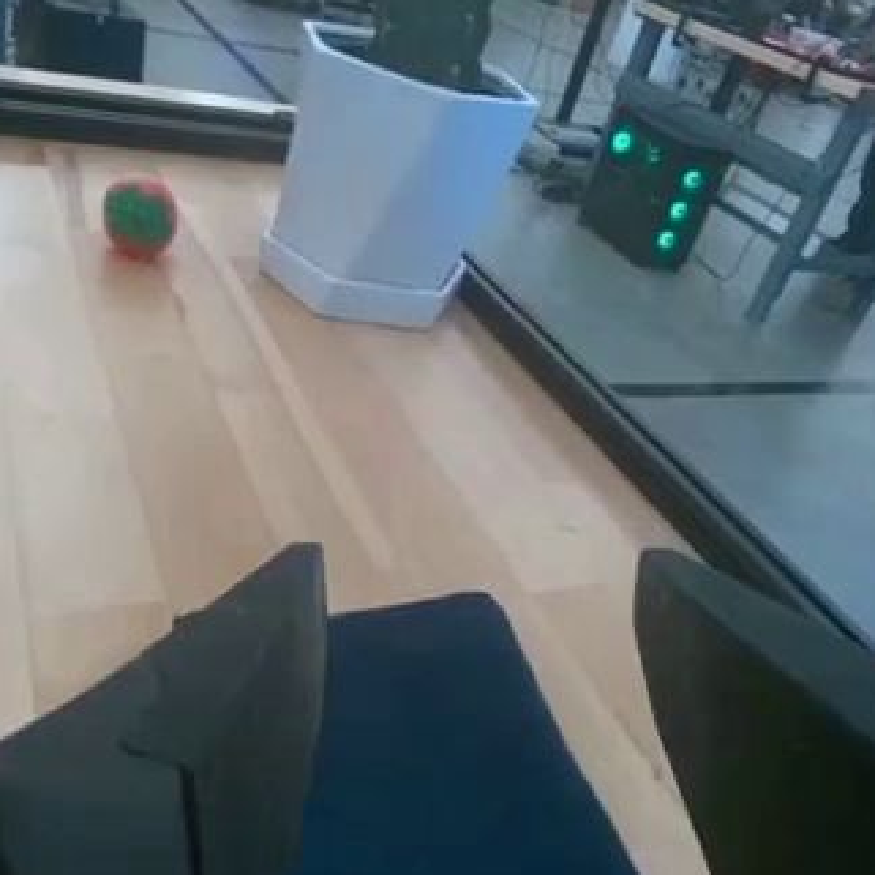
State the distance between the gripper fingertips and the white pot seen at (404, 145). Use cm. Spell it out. Forty centimetres.
